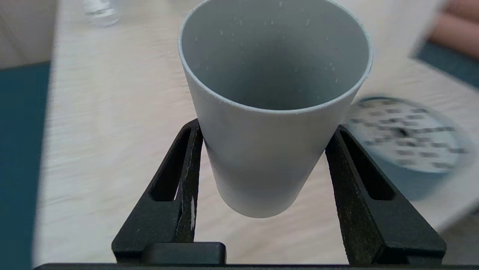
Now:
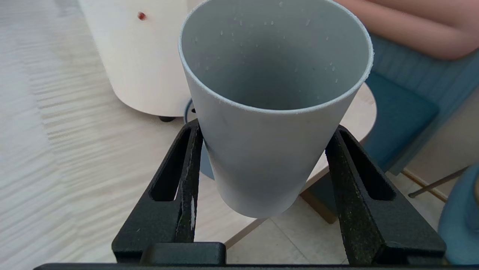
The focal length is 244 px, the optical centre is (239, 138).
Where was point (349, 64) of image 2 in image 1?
on the gripper
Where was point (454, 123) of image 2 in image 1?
out of view
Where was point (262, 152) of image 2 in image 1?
on the gripper
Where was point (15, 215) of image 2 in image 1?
hidden
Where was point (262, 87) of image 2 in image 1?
moved
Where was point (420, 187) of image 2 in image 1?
out of view
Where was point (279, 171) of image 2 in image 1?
on the gripper
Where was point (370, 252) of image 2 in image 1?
on the gripper
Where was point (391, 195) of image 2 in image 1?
on the gripper
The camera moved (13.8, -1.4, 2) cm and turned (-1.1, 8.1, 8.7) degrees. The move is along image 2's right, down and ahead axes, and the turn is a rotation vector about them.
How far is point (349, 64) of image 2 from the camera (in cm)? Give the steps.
Match in image 1: it moves with the camera, so can't triangulate
Depth by eye ~ 10.2 cm
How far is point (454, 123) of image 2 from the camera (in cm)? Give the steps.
Match in image 1: out of view, so can't triangulate
Depth by eye ~ 98.6 cm
